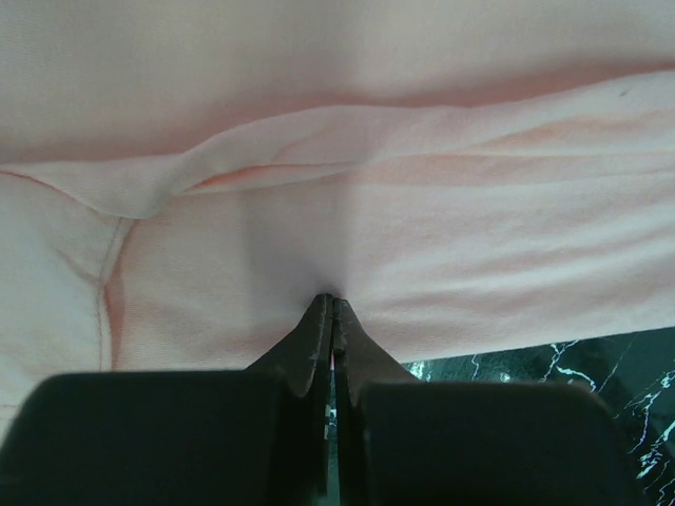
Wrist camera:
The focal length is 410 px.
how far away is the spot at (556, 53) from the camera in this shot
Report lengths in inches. 4.6
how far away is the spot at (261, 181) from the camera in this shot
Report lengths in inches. 4.8
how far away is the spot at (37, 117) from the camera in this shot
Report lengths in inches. 4.0
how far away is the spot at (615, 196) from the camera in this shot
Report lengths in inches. 5.8
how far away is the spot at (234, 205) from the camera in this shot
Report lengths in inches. 4.9
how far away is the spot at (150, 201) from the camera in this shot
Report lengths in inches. 4.6
